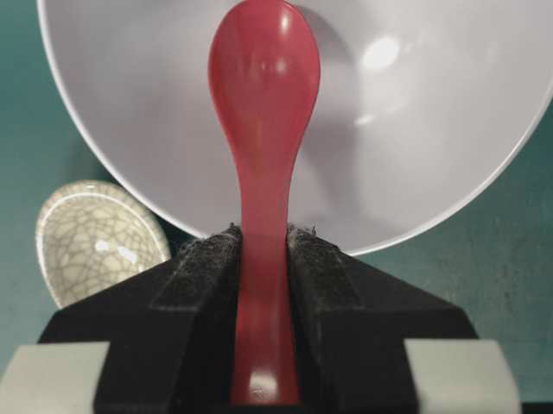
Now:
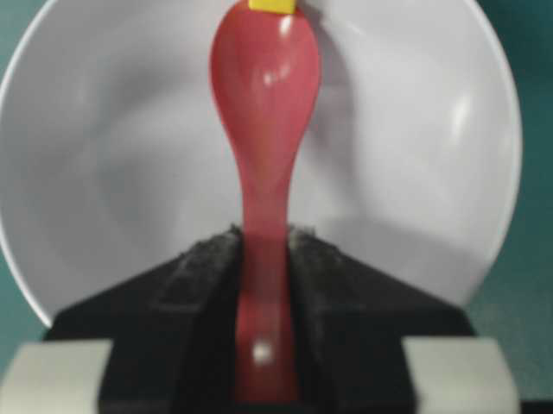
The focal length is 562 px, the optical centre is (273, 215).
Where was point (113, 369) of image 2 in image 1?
on the gripper
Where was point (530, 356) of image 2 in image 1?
out of view
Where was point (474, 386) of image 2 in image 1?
on the gripper
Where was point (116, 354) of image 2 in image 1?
on the gripper
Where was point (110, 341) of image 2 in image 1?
on the gripper
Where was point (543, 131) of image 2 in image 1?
out of view
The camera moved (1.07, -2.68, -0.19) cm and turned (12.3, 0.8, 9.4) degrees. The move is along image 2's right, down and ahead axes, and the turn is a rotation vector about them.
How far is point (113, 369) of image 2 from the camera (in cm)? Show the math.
Same point in image 1: it moves with the camera, so can't triangulate
Depth by eye ≈ 7.3 cm
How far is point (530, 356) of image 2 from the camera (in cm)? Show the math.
Same point in image 1: out of view, so can't triangulate
Depth by eye ≈ 23.3 cm
